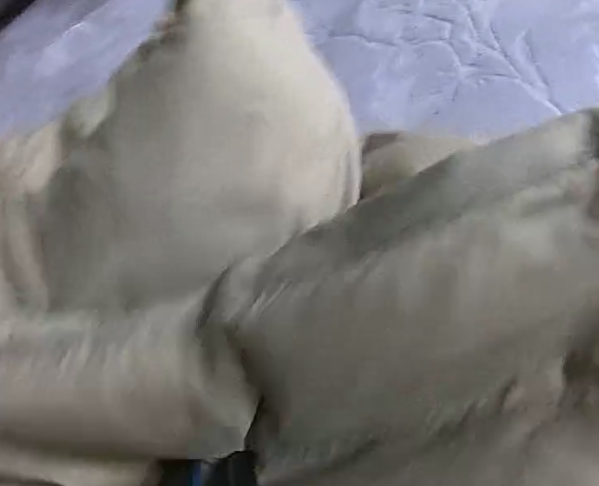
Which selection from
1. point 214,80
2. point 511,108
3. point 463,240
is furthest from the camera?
point 511,108

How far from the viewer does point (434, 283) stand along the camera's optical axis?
90 millimetres

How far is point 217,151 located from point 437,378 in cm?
7.7

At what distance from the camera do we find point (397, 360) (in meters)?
0.092

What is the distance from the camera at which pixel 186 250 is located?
0.129 m

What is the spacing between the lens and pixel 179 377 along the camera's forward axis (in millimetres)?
102

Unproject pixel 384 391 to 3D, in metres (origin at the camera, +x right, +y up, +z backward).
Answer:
(0.017, -0.028, -0.094)

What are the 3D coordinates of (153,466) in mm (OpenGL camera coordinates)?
(-34, -52, -105)

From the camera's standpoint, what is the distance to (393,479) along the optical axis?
0.306 feet

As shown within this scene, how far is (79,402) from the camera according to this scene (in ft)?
0.331

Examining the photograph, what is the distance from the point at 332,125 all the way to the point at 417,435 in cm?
8.6

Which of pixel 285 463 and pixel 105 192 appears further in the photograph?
pixel 105 192

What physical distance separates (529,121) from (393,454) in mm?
134

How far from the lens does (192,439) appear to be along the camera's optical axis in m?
0.102

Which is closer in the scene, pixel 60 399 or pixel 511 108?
pixel 60 399

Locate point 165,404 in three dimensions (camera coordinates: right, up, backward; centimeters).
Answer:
(-2.9, -3.5, -10.1)

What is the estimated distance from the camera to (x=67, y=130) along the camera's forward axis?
0.639 feet

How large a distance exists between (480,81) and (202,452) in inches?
6.56

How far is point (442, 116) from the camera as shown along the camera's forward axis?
18.1 cm

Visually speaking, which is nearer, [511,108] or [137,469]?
[137,469]

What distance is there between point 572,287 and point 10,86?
0.380 m

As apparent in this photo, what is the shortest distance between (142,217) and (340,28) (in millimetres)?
147

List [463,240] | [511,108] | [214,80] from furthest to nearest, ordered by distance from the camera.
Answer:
[511,108] → [214,80] → [463,240]
